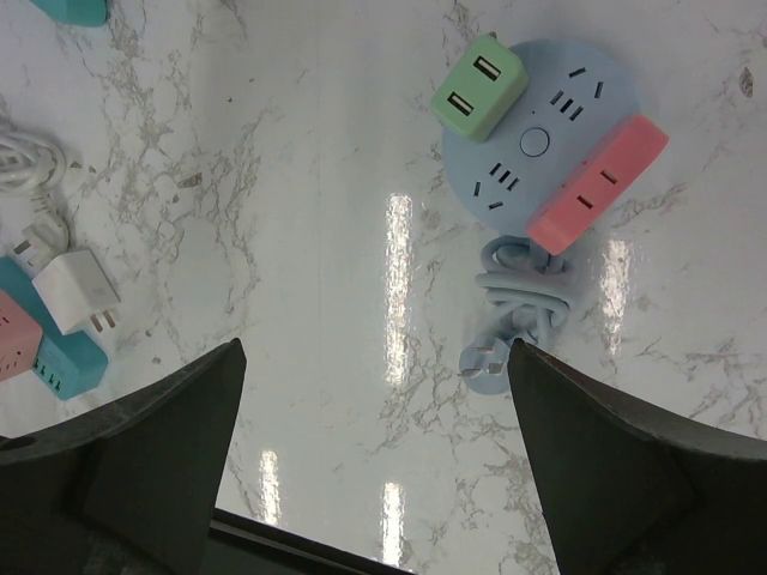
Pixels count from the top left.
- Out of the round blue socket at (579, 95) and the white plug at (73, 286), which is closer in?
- the round blue socket
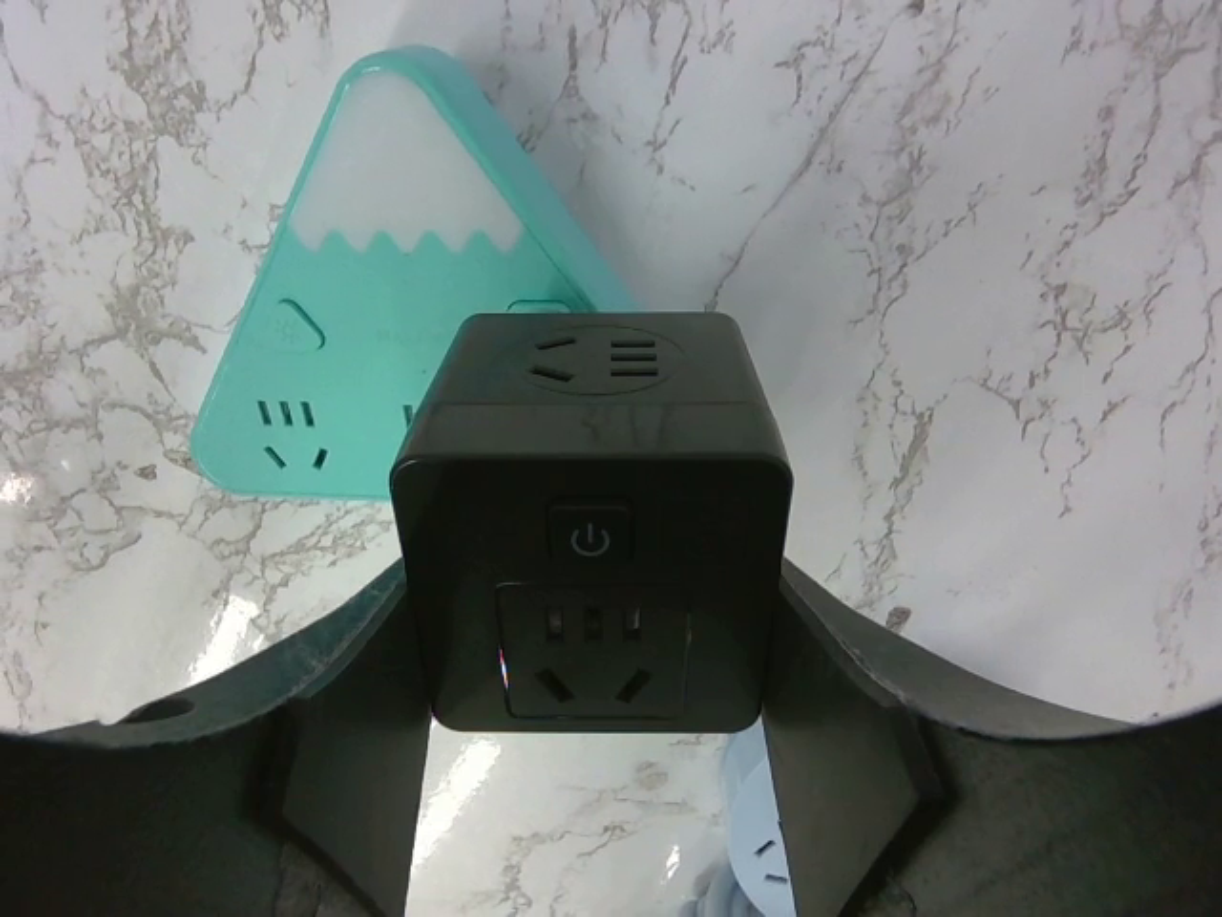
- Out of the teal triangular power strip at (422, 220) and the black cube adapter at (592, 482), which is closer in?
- the black cube adapter
